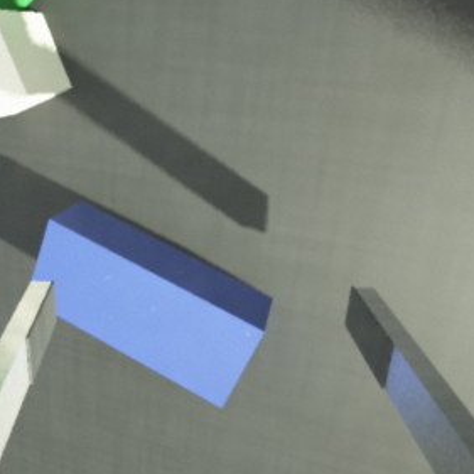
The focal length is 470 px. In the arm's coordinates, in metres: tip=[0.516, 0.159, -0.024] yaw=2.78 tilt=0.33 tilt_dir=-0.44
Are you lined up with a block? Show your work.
Block: at (152, 301)
Going straight down, the gripper lands at: (229, 250)
Offset right in the image ≈ -0.019 m
Offset up in the image ≈ -0.012 m
Image right, in the arm's axes = (cos(yaw), sin(yaw)) = (cos(2.78), sin(2.78)) = (-0.935, 0.354)
Image up, in the arm's axes = (-sin(yaw), cos(yaw)) = (-0.354, -0.935)
Move = offset right × image right + offset up × image up = -0.019 × (-0.935, 0.354) + (-0.012) × (-0.354, -0.935) = (0.022, 0.004) m
Goal = tip + move = (0.516, 0.159) + (0.022, 0.004) = (0.538, 0.163) m
Distance to move = √(0.022² + 0.004²) = 0.022 m
Lined up (within 0.02 m)? 0.022 ≥ 0.02, so no
